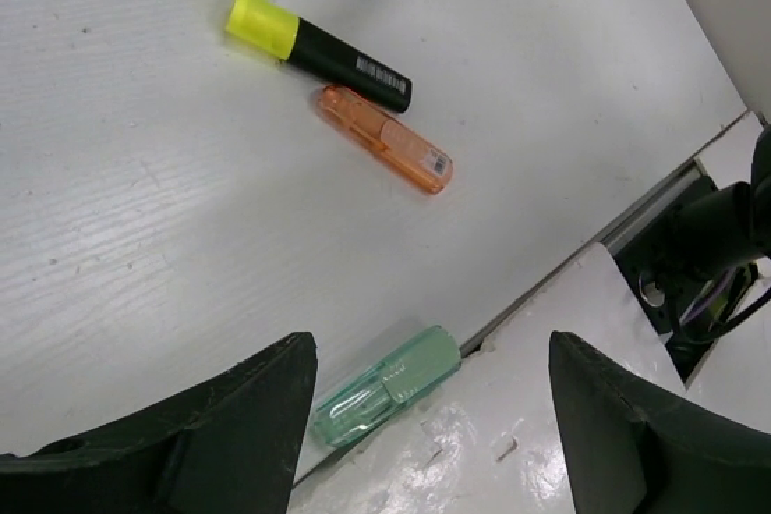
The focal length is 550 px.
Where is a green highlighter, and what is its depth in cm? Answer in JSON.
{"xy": [423, 362], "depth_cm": 27.2}
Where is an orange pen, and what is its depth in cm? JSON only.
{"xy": [385, 137], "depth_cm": 30.0}
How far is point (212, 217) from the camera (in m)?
0.24
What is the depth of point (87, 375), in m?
0.20
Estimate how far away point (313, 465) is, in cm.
23.8
